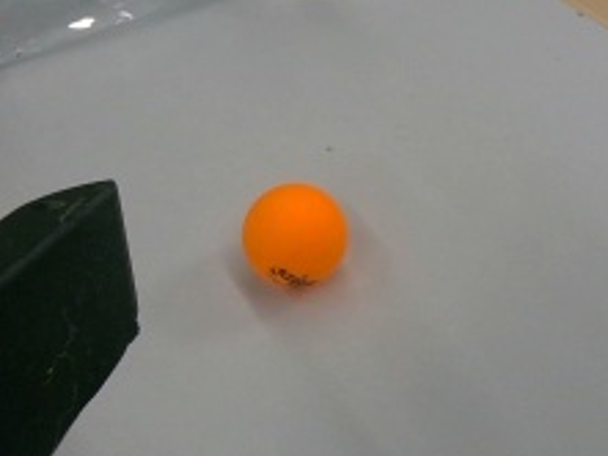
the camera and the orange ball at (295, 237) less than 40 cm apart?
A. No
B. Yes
B.
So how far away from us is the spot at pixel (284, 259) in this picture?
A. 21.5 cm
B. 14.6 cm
A.
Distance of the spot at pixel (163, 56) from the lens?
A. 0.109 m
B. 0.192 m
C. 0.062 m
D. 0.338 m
D.
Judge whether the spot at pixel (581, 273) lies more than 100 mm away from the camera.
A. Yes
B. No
A.
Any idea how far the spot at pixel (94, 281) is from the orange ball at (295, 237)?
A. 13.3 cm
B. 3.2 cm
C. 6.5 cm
A.
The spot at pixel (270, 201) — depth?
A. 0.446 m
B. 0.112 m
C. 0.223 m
C.
